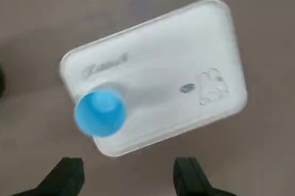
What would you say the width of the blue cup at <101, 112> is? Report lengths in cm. roughly 7.8 cm
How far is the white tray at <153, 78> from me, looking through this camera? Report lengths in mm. roughly 390 mm
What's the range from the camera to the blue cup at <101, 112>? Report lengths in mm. roughly 385 mm
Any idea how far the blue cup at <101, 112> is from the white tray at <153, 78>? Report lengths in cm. roughly 11.5 cm
